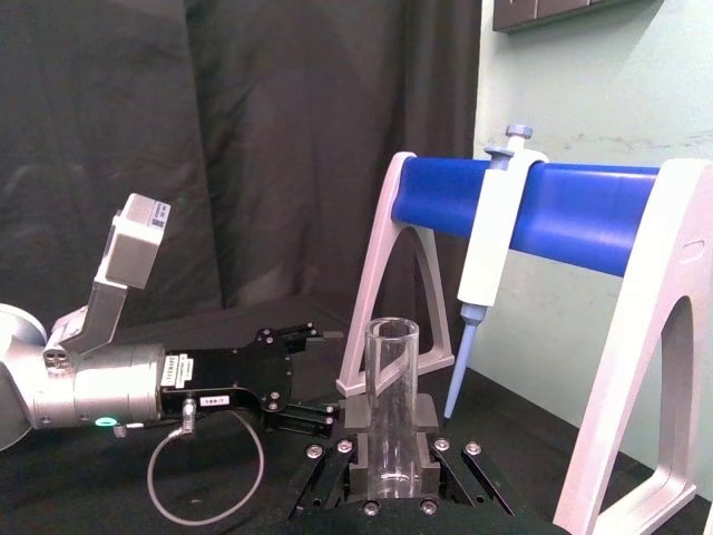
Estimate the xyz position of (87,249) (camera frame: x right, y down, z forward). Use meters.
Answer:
(-0.398, -0.029, 0.646)

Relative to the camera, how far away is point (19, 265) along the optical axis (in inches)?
24.21

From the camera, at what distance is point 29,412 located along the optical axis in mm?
289

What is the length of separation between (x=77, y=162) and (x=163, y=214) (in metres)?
0.46

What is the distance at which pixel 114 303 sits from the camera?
0.873 ft

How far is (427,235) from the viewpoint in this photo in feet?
1.69

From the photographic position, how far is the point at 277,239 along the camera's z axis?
79.9 centimetres

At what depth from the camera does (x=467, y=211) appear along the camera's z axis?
0.39m

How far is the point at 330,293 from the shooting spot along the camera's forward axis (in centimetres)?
86.5

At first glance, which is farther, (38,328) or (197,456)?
(197,456)

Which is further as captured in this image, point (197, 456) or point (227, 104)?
point (227, 104)

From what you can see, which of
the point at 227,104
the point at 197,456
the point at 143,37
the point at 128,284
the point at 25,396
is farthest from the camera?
the point at 227,104

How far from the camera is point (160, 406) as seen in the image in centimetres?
31.9

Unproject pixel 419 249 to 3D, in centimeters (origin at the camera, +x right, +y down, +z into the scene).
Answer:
(7.6, -2.3, 52.7)

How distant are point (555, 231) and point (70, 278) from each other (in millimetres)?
662

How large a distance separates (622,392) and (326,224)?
62.7 centimetres

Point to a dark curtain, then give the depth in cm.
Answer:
(224, 134), 69.6 cm

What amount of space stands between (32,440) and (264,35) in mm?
622
